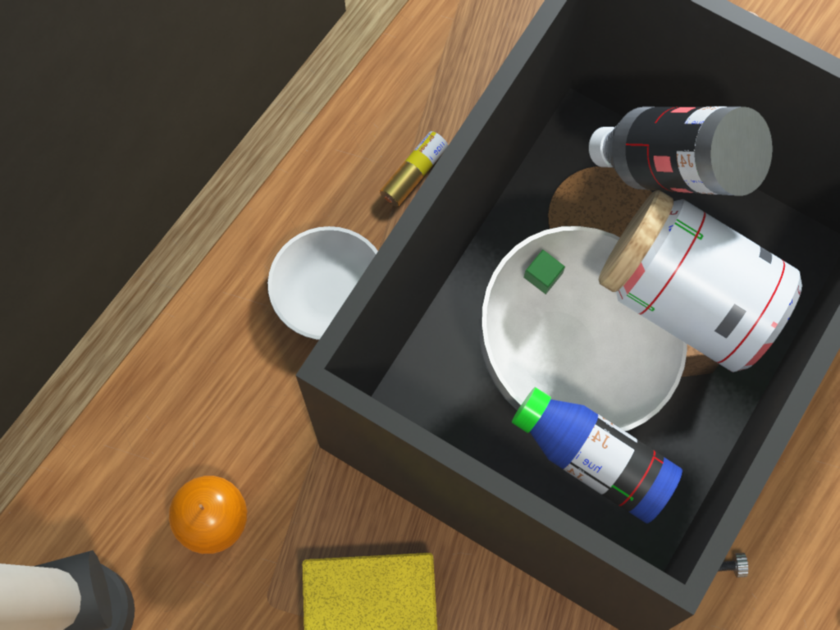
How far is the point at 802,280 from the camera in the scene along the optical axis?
1.190 m

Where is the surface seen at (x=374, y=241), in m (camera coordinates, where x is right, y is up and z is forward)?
(-0.039, 0.063, 1.207)

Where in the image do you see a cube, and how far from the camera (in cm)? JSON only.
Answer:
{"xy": [544, 271], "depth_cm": 105.5}

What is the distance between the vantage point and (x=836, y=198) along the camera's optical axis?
115.5cm

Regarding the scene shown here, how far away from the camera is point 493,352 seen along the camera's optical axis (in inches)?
41.85

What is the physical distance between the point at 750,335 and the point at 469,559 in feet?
0.972

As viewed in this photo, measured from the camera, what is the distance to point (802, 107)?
1.067 m

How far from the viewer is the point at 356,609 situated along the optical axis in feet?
3.522

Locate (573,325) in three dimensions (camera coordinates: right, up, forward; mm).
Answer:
(120, -8, 1103)

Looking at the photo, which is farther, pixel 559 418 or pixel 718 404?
pixel 718 404

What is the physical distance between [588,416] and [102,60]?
0.749 meters

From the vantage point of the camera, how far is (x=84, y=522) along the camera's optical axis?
1.134 metres

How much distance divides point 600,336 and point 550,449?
0.524 ft

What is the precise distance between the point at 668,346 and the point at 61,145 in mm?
742

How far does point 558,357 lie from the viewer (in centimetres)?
109.2

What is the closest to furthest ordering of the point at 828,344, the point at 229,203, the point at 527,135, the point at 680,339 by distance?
the point at 828,344, the point at 680,339, the point at 527,135, the point at 229,203

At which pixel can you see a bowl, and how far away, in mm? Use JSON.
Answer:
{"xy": [317, 276], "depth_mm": 1192}

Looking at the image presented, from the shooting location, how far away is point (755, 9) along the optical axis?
1.273 metres

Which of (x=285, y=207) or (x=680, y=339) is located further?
(x=285, y=207)
